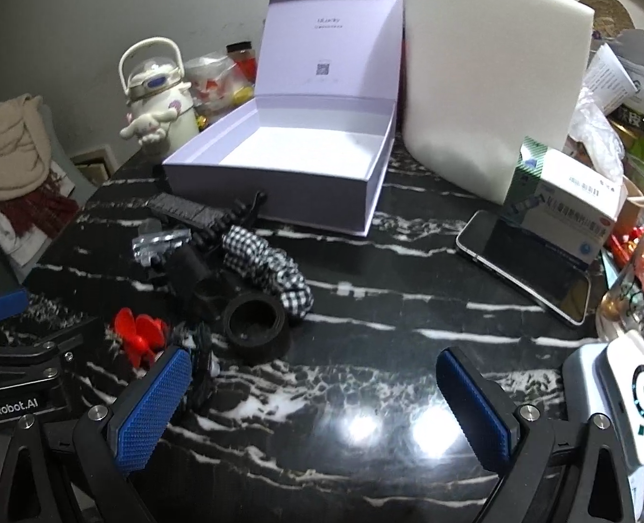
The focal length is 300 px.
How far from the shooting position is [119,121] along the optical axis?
722mm

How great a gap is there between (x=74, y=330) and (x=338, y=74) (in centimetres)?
43.2

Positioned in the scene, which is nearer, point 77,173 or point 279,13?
point 279,13

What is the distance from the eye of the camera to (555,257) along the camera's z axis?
0.228m

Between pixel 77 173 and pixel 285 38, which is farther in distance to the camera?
pixel 77 173

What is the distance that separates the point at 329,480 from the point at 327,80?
0.460 meters

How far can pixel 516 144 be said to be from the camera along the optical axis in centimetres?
24.1

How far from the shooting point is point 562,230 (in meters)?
0.218

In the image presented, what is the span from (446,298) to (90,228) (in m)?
0.424

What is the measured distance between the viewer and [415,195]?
1.018 ft

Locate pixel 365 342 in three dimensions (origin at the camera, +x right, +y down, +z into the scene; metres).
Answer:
(0.030, 0.055, 0.197)

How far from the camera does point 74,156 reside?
82.9 centimetres

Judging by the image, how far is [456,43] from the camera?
0.749 feet

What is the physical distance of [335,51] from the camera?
362 millimetres

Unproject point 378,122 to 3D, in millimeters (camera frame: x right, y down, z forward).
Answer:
(83, -201, 393)

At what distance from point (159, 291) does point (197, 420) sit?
0.124 m

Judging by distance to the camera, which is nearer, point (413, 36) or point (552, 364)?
point (552, 364)

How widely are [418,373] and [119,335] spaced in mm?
208

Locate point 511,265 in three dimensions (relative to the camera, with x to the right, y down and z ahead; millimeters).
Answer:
(168, 4, 226)

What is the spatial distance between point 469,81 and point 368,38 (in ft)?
0.618

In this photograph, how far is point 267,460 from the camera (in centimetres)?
14.4

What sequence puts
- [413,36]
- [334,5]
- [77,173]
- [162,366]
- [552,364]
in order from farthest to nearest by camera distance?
[77,173] → [334,5] → [413,36] → [552,364] → [162,366]

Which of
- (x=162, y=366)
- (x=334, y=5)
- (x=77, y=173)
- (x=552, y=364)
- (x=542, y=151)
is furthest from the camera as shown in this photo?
(x=77, y=173)
